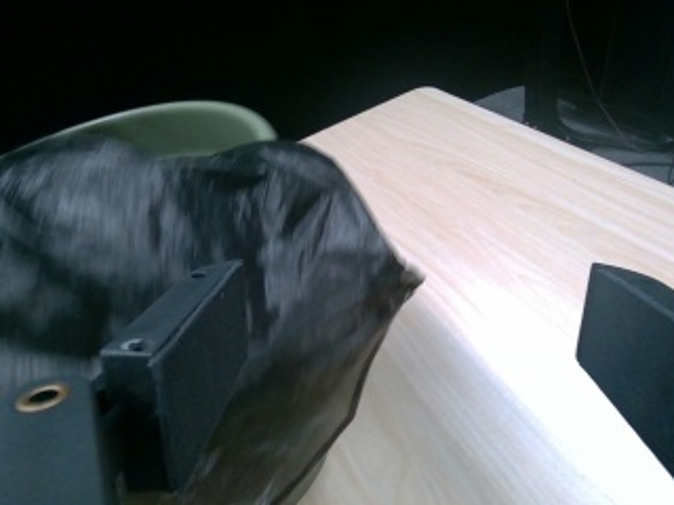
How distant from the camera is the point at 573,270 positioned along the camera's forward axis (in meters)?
0.360

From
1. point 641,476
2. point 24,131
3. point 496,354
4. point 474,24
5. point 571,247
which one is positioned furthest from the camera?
point 474,24

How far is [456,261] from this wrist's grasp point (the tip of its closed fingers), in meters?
0.302

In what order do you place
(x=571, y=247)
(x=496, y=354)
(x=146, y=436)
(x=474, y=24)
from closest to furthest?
(x=146, y=436), (x=496, y=354), (x=571, y=247), (x=474, y=24)

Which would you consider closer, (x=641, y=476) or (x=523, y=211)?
(x=641, y=476)

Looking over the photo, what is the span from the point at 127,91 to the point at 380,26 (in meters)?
0.659

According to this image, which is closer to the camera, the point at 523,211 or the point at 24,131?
the point at 523,211

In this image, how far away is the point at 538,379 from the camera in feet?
0.988

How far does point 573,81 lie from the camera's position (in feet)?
4.737

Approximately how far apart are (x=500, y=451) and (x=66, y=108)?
1118mm

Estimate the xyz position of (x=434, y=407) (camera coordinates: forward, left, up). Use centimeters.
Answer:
(30.7, -6.7, -10.5)

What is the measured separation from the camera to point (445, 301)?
37.0 centimetres

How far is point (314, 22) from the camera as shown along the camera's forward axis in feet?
3.785

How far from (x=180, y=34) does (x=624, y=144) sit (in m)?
1.383

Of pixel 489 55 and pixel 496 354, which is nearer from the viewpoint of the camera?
pixel 496 354

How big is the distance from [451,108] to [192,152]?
429mm

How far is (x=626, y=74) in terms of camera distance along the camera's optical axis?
4.398ft

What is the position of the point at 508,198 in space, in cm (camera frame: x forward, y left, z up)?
(44.7, -17.2, 5.4)

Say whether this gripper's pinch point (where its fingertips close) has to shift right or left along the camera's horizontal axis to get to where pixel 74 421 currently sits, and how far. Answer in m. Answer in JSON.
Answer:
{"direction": "left", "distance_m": 0.047}

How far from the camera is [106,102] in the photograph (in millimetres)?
1062

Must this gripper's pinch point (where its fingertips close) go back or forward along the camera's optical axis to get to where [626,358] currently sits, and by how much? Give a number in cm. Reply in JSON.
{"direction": "back", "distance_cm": 3.2}

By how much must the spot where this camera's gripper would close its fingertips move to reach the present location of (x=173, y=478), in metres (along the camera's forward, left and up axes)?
(-0.046, 0.039, -0.025)

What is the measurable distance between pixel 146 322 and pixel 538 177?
46.3 centimetres

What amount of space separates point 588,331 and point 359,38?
4.184 feet

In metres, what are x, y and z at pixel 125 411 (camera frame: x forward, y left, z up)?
(0.062, 0.028, -0.021)

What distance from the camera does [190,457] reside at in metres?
0.069

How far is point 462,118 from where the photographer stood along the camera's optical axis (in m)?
0.588
